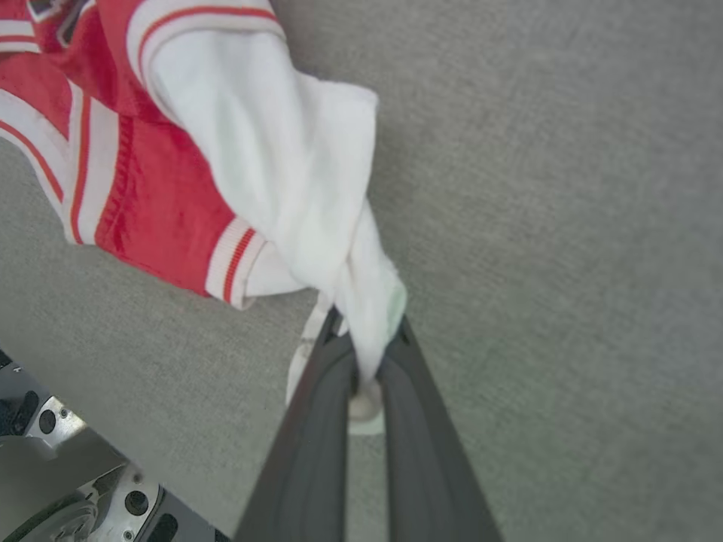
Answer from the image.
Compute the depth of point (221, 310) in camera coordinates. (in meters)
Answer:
0.159 m
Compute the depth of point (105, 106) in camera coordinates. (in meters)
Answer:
0.157 m
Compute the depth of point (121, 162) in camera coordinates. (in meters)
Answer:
0.156 m
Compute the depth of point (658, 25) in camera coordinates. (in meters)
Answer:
0.139 m
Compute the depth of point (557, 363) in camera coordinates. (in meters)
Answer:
0.138 m
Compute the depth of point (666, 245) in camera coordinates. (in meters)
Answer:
0.136 m
